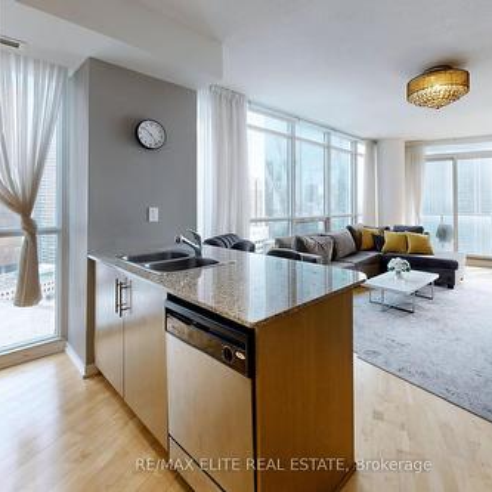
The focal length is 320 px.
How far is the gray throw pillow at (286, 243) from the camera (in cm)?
449.6
